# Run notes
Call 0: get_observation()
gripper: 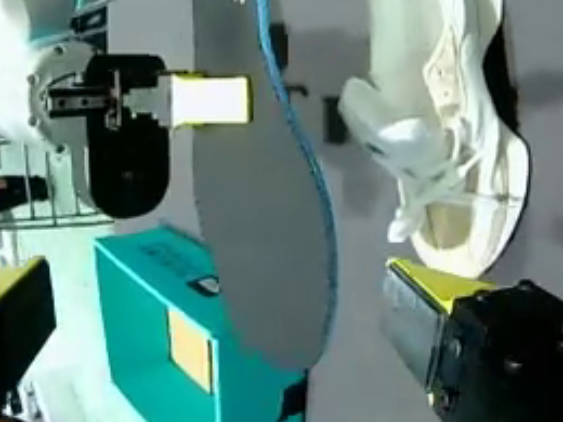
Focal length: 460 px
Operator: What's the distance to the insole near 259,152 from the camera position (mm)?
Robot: Roughly 215 mm from the viewpoint.
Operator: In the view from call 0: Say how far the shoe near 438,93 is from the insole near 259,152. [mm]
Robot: Around 128 mm, point to point.
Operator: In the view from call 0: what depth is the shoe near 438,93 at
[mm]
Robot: I'd estimate 267 mm.
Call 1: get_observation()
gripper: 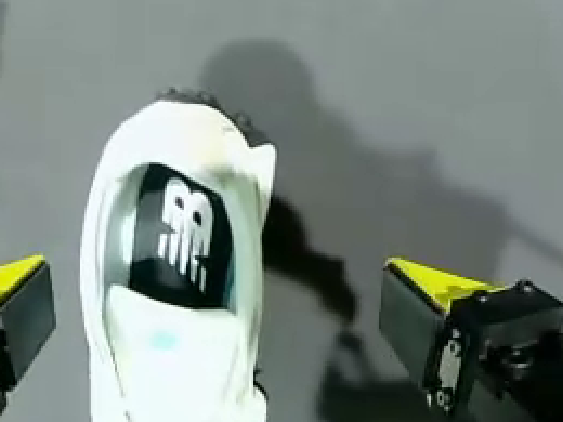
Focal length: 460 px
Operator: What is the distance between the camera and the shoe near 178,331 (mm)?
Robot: The camera is 194 mm from the shoe near 178,331.
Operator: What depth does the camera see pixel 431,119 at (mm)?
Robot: About 287 mm.
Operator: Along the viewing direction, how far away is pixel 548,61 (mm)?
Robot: It's roughly 291 mm from the lens.
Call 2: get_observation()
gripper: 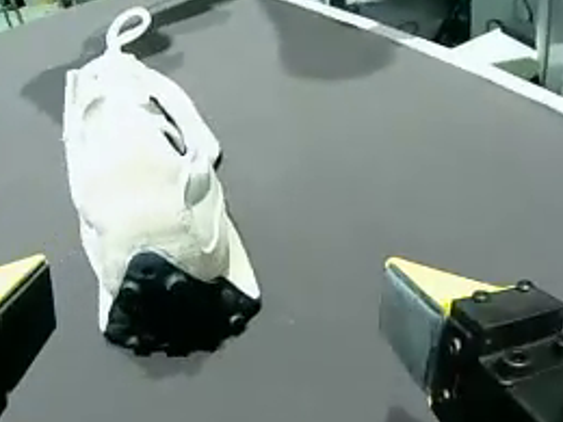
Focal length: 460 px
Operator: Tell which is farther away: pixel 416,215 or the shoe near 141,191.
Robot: Pixel 416,215, it's more distant.
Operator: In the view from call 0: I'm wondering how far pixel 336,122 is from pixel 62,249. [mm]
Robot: Looks like 4453 mm.
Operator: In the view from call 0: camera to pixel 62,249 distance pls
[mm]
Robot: That's 4279 mm.
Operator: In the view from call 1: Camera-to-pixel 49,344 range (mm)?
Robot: Pixel 49,344 sits about 286 mm away.
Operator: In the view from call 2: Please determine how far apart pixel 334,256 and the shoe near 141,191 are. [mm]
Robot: That's roughly 135 mm.
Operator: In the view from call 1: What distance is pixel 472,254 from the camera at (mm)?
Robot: 300 mm or so.
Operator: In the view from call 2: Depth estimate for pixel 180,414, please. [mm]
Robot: The depth is 210 mm.
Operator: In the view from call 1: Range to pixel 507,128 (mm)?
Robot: 293 mm from the camera.
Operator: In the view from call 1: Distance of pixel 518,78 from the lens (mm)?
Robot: It's roughly 290 mm from the lens.
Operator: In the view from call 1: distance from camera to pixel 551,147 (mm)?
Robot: The depth is 297 mm.
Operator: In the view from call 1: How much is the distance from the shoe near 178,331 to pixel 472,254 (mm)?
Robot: They're about 206 mm apart.
